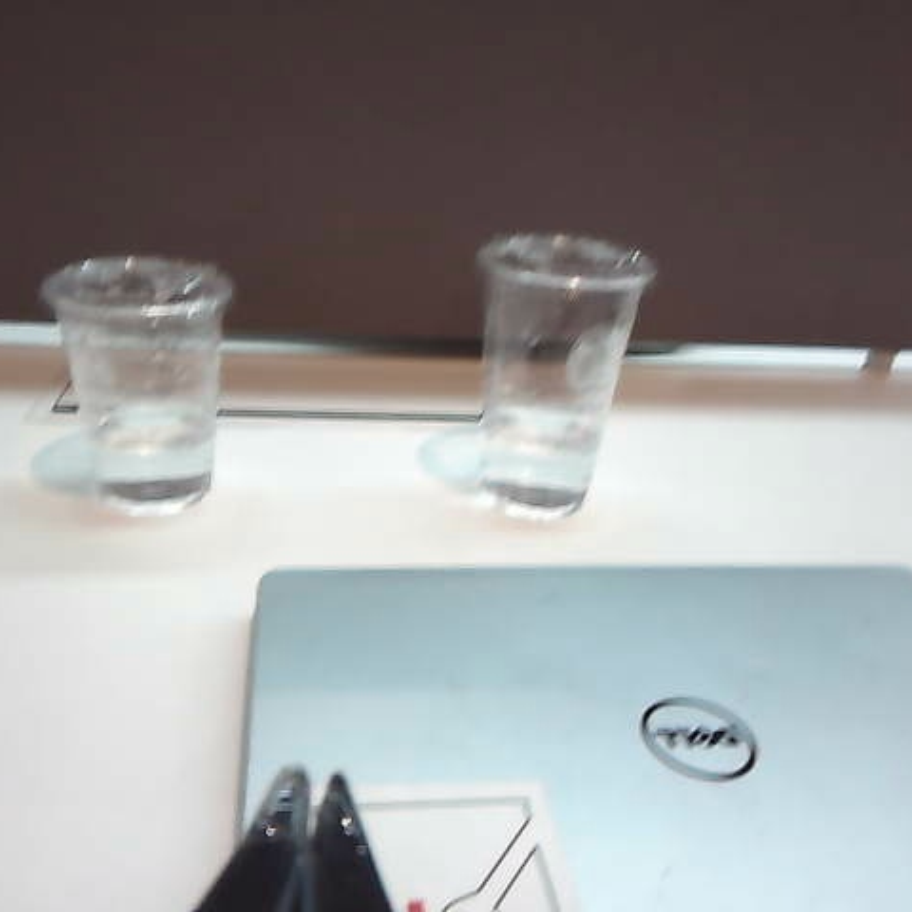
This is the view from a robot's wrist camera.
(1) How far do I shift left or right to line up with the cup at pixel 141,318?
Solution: 12.0 centimetres to the left.
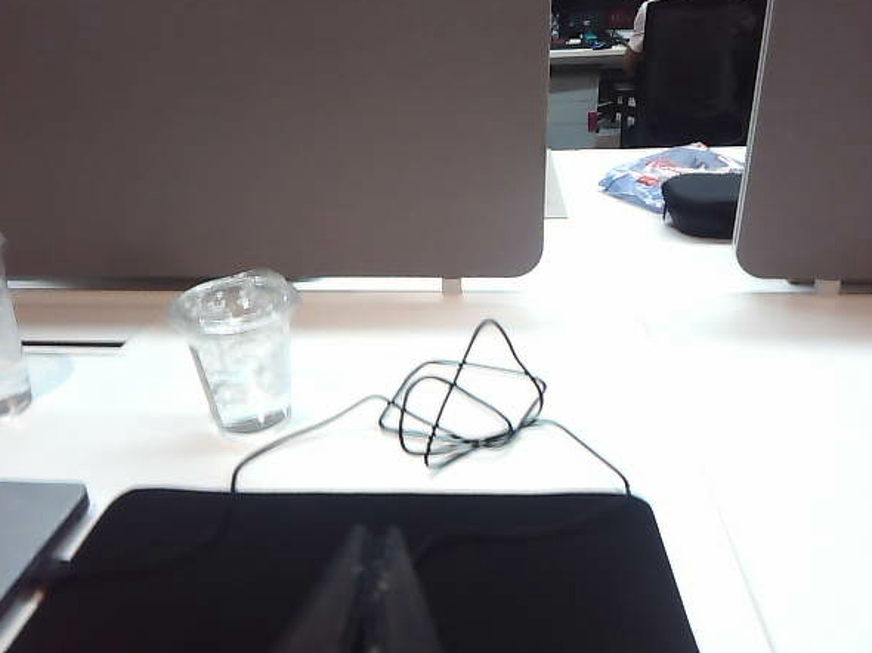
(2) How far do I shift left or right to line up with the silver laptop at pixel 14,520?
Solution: 26.6 centimetres to the left.
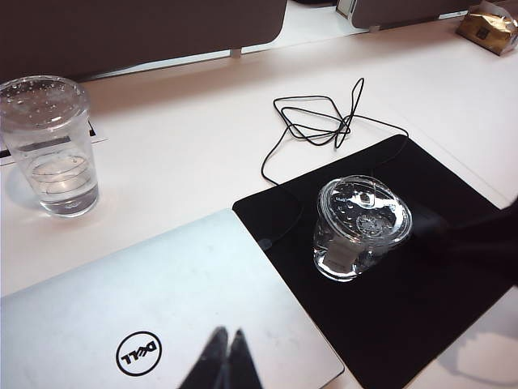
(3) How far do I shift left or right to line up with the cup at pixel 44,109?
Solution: 20.9 centimetres to the left.
